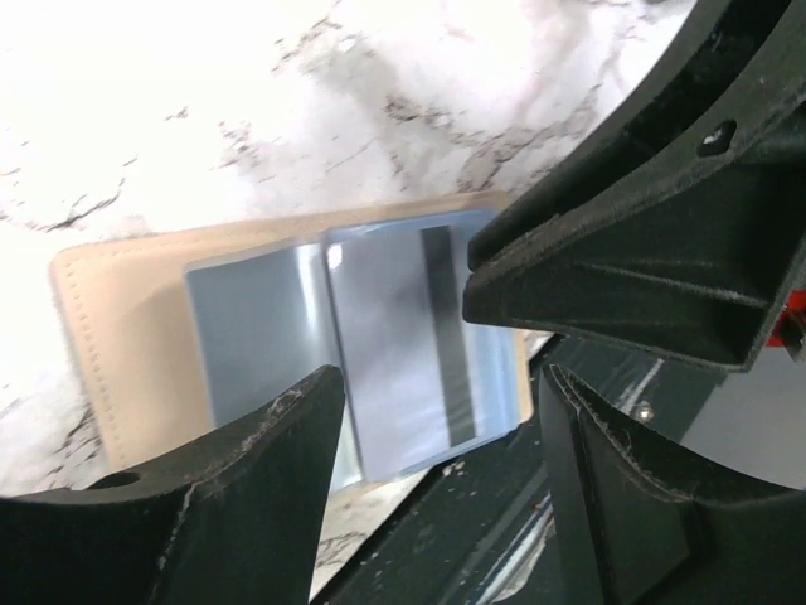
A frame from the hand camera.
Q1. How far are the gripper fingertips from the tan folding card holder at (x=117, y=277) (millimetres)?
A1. Right now, the tan folding card holder at (x=117, y=277) is 96 millimetres from the gripper tips.

